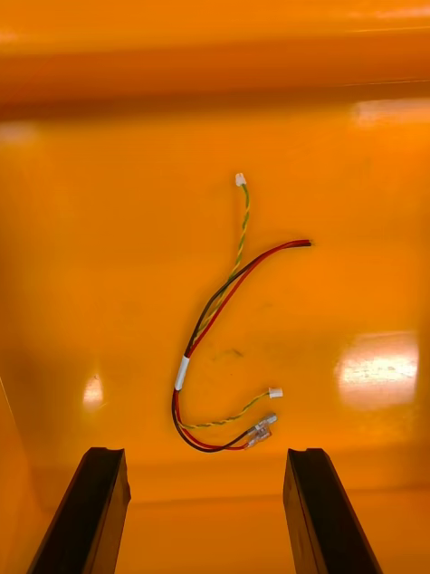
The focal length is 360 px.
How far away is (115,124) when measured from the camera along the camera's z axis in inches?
6.53

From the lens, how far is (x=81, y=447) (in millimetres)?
236

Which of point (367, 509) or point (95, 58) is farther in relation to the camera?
point (367, 509)

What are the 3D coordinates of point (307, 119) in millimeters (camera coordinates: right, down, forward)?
(44, -80, 170)

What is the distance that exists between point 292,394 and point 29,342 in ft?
0.537

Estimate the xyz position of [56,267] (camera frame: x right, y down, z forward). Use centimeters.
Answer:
(-8.5, -1.0, 18.9)

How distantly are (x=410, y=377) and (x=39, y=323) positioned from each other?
23.0 centimetres

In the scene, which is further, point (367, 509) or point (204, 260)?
point (367, 509)

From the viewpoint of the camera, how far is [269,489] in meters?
0.260

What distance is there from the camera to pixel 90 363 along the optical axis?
212 mm

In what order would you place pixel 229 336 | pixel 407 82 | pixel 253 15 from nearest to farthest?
pixel 253 15
pixel 407 82
pixel 229 336

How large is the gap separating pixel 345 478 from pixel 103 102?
0.936ft

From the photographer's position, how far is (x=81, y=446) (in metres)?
0.236

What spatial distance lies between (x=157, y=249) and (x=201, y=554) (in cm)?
20.5

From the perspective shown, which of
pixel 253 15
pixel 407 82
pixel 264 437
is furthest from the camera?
pixel 264 437

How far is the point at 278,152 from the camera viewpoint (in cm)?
17.5

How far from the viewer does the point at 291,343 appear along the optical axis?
0.215 meters

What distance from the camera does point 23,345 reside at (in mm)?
205

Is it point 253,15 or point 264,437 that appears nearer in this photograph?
point 253,15

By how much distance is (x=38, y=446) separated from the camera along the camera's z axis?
0.235 m

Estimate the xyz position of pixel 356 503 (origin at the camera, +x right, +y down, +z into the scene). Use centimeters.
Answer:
(10.3, 15.9, 26.1)

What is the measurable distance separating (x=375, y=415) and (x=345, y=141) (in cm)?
17.5

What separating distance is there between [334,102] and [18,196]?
160mm
